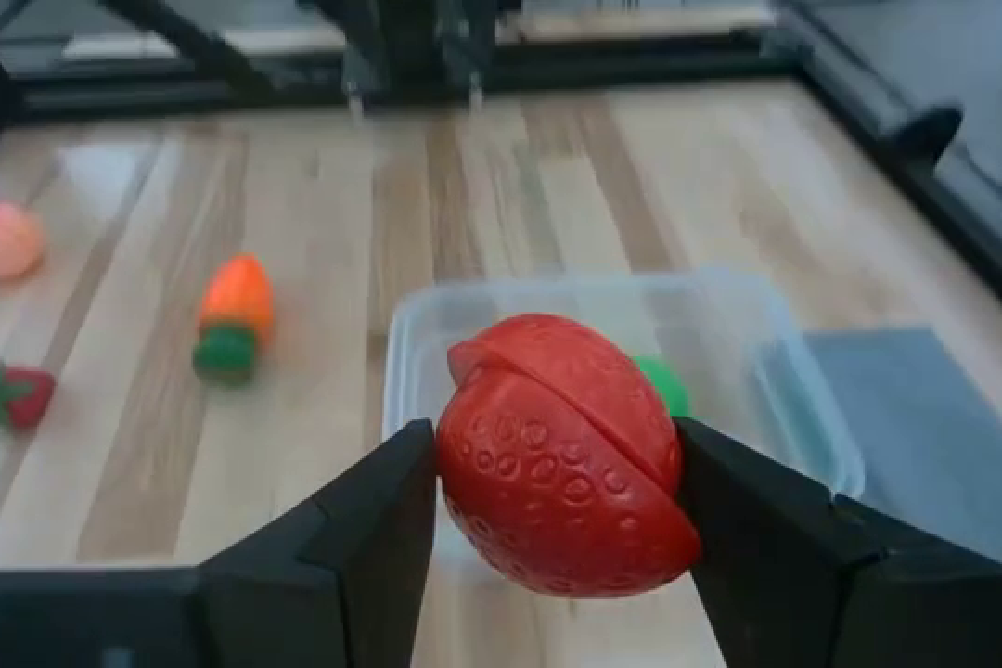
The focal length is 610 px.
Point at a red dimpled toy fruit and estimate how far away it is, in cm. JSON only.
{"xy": [559, 451], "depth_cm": 8.7}
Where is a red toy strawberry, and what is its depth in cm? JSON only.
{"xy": [2, 396], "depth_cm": 30.9}
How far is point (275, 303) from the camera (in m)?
0.39
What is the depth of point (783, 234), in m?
0.43
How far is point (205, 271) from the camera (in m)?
0.41
